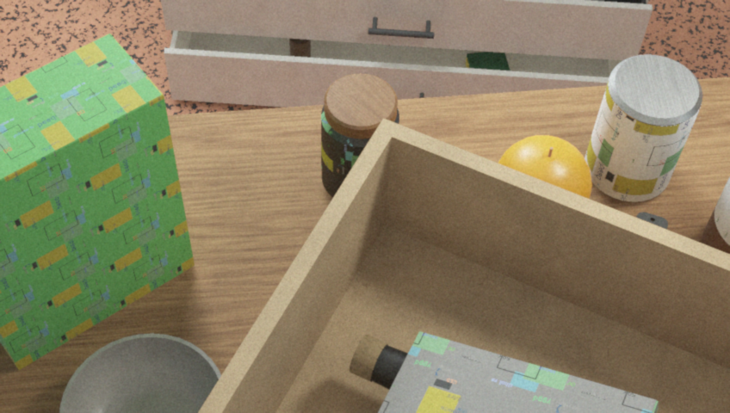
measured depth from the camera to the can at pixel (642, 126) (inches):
34.2
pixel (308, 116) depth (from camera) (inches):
39.2
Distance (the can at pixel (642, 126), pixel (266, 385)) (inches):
13.8
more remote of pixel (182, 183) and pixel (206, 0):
pixel (206, 0)
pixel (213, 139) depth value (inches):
38.5
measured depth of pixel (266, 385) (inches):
30.5
